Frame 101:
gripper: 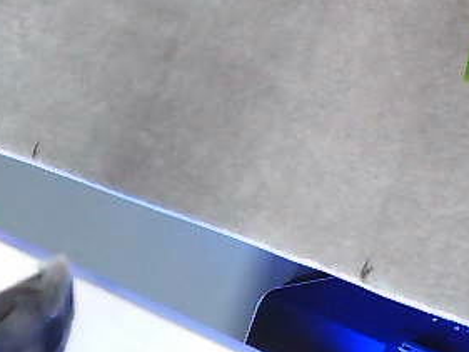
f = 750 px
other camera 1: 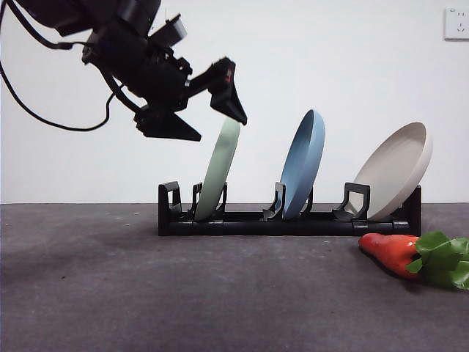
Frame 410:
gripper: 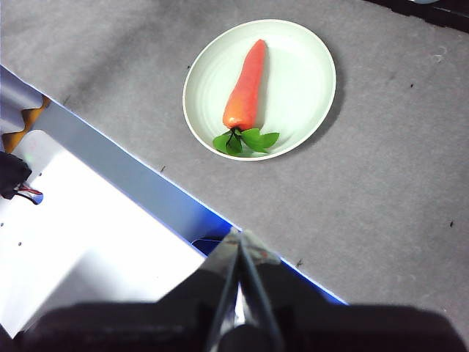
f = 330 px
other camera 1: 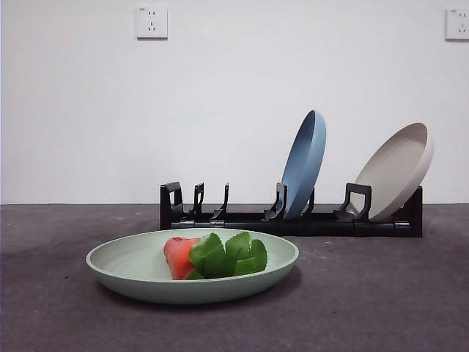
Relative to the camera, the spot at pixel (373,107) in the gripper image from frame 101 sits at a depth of 35.3 cm.
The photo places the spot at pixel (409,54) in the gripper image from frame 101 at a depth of 34.7 cm.
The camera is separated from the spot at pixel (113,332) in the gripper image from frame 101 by 40.8 cm.
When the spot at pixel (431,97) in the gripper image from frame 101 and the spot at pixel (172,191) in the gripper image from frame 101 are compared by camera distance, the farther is the spot at pixel (172,191) in the gripper image from frame 101.
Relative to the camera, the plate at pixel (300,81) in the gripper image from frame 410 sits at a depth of 43.2 cm.
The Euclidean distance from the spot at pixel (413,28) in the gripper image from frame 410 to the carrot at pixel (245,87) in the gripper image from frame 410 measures 22.0 cm.
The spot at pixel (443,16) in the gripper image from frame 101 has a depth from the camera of 34.0 cm.
